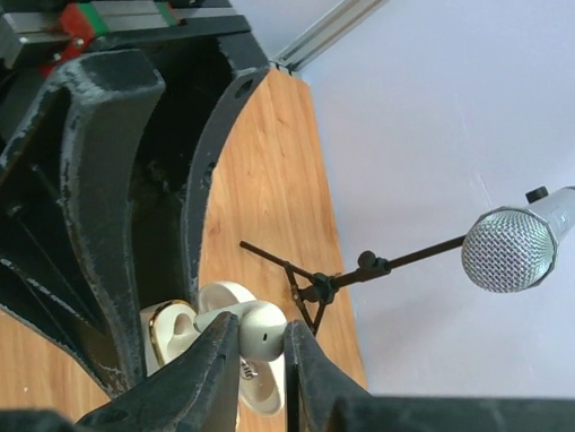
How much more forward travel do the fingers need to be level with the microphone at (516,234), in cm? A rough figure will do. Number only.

10

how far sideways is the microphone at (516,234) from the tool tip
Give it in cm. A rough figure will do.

13 to the right

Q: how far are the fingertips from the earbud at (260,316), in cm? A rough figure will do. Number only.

1

